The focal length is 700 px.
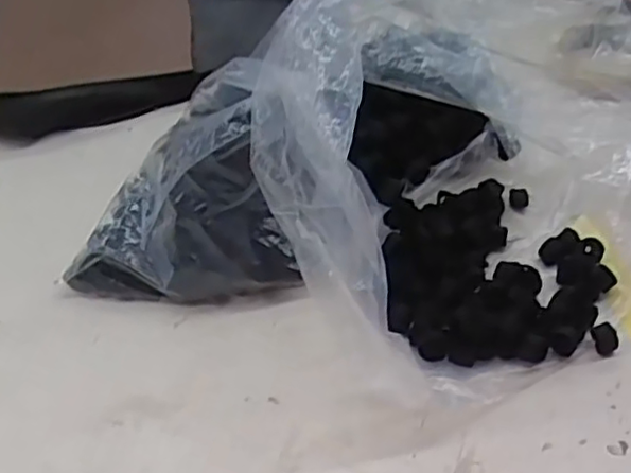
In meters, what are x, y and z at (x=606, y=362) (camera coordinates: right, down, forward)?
(0.147, 0.063, 0.338)

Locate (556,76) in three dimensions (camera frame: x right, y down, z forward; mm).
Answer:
(140, -93, 398)

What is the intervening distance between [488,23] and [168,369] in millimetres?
247

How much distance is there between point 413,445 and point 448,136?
0.209 m

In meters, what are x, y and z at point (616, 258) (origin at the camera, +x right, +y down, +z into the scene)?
(0.170, 0.012, 0.379)

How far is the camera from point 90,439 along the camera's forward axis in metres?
0.326

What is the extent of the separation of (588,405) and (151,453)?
0.204m

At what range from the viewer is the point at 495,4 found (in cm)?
36.7

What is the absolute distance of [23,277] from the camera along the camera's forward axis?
1.340ft

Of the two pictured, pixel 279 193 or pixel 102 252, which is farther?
pixel 102 252

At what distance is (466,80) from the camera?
1.400ft

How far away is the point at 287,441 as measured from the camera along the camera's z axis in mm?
317

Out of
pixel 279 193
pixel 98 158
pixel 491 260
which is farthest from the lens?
pixel 98 158

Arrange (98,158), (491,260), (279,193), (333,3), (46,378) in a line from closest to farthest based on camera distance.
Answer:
(333,3) < (279,193) < (46,378) < (491,260) < (98,158)

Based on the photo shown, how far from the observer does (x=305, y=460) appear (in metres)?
0.310

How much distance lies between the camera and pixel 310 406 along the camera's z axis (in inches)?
12.92

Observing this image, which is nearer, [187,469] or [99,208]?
[187,469]

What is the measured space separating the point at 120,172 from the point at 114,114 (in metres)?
0.086

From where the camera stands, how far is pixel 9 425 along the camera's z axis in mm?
337

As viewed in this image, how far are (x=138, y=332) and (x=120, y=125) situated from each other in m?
0.198

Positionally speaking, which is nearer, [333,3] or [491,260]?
[333,3]

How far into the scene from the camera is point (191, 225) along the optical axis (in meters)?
0.349

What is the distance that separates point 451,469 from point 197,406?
122 mm
